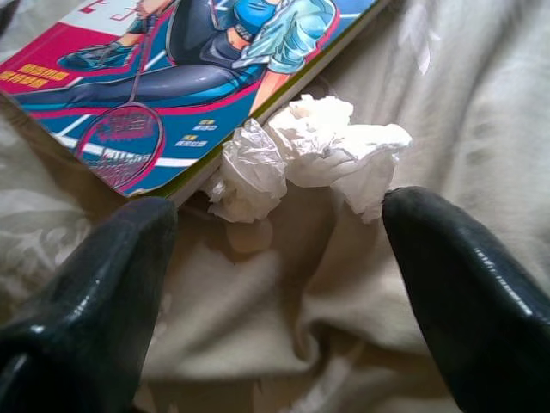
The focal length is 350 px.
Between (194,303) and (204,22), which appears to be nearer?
(194,303)

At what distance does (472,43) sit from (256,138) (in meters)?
0.134

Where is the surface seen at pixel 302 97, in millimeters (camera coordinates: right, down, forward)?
(13, -47, 150)

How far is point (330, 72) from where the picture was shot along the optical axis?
0.178 m

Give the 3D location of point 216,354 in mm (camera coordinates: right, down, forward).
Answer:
(-23, 62, 141)

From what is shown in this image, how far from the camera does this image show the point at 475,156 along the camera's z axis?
15.3 centimetres

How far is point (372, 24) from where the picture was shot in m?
0.188

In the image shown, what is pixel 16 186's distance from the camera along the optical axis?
0.170 m

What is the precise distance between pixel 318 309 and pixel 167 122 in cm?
10.4

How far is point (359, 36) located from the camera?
0.186m

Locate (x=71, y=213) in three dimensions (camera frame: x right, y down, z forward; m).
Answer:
(-0.095, 0.005, 0.162)

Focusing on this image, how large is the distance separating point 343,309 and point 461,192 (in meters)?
0.072

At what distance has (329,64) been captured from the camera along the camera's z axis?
180 mm

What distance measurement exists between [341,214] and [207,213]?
0.189 feet

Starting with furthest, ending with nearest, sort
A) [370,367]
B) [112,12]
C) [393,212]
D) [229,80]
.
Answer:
[112,12] > [229,80] > [370,367] > [393,212]

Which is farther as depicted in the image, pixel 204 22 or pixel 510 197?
pixel 204 22

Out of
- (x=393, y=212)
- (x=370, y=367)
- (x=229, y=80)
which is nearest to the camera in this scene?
(x=393, y=212)

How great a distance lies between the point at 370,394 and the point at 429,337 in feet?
0.217

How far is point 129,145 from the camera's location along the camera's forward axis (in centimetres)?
15.1

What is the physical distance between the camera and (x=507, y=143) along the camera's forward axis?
0.154 meters

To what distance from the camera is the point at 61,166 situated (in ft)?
0.553

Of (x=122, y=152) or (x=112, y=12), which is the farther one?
(x=112, y=12)

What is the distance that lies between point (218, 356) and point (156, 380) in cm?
3.1
